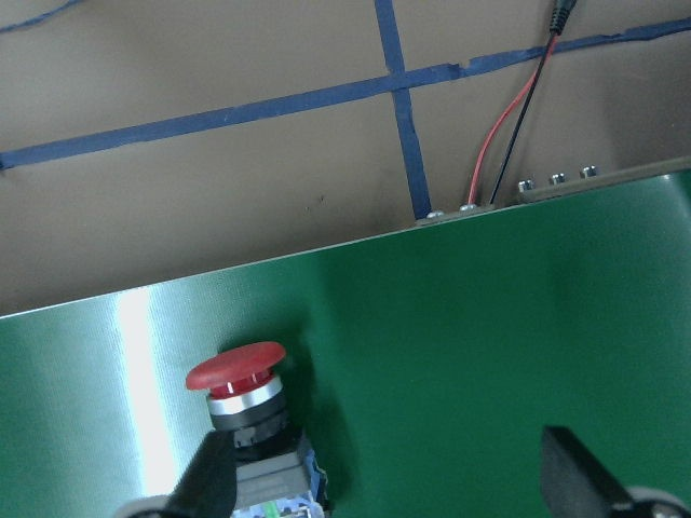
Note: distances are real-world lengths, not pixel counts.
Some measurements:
- How far is point (15, 395) from point (51, 428)?
- Around 2.1cm
- Which sits further from the lens, point (419, 266) or point (410, 122)?
- Point (410, 122)
- Distance of point (410, 122) relative to point (58, 167)?
- Around 20.3cm
- I need to know: is point (34, 372) over 30cm from the camera?
- No
